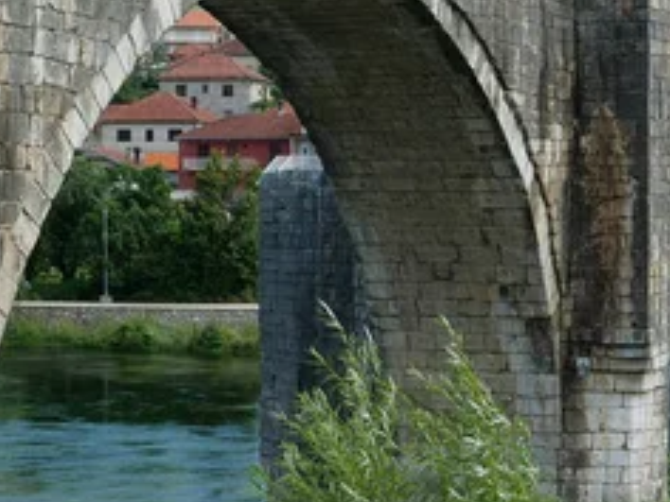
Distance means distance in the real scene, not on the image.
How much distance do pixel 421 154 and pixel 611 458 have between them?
2777 millimetres

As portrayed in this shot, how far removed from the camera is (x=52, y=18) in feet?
35.6

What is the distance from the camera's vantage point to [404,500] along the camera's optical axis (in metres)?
8.72

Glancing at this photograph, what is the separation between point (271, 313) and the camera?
19354 mm

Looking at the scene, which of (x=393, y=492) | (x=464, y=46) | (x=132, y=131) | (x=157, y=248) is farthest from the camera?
(x=132, y=131)

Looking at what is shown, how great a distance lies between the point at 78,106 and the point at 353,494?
334 centimetres

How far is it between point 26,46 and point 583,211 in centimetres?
771

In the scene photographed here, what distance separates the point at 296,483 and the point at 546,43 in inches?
353

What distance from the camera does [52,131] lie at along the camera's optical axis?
1087cm

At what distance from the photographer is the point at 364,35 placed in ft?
52.4

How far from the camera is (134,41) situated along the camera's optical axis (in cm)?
1163

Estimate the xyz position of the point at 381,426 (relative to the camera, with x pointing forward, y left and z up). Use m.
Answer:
(9.19, -0.19, -0.71)

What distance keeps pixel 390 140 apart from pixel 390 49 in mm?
1133

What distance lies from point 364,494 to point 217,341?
83.8ft

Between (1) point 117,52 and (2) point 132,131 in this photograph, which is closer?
(1) point 117,52

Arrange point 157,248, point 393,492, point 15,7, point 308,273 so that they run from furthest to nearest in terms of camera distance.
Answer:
point 157,248 → point 308,273 → point 15,7 → point 393,492

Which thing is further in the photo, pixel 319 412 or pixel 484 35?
pixel 484 35

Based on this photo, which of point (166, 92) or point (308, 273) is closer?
point (308, 273)

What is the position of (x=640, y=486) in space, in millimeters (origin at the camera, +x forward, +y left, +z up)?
(17594, -2350, -1815)

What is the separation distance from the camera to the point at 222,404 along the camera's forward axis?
26.9 metres

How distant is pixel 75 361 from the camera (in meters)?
32.6

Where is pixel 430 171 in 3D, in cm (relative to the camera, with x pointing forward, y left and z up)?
(1723, -72, 60)

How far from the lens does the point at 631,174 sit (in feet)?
57.2
